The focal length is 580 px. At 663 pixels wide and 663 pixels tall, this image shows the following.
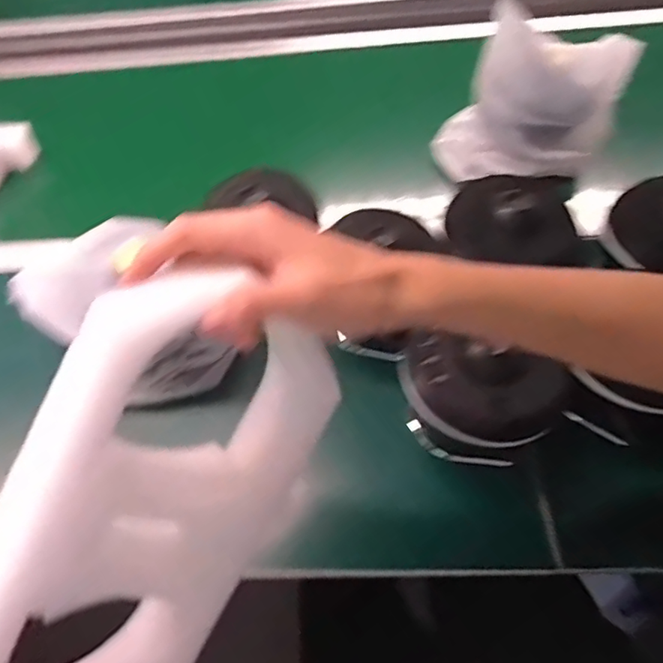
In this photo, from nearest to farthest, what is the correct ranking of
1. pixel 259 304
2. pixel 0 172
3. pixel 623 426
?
pixel 259 304
pixel 623 426
pixel 0 172

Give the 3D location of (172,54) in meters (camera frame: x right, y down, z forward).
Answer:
(-0.301, -0.526, 1.023)

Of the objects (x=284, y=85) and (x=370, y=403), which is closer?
(x=370, y=403)

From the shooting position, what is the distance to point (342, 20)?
3.204 ft

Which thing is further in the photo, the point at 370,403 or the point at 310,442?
the point at 370,403

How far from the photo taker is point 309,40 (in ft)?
3.289

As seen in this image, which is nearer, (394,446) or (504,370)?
(504,370)

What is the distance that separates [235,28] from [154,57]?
164 millimetres

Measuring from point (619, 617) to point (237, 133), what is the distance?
912 mm

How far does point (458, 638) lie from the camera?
72.3 centimetres

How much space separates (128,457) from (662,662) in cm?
56.5

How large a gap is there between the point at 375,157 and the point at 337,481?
66.0cm

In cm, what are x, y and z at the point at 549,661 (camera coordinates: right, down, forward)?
(22.8, 34.9, 68.3)

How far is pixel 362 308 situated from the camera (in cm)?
29.5

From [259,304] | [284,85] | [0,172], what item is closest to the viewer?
[259,304]

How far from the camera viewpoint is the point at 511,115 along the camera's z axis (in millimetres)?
688

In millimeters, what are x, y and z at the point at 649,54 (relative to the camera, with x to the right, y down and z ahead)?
(606, -535, 1123)

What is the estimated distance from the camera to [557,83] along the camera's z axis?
2.151 feet

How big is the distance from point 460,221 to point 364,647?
50.4 cm

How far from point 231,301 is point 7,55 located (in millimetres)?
1047

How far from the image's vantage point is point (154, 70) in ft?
3.244

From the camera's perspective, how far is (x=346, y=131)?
3.321 ft

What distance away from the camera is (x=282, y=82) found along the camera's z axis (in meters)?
0.984
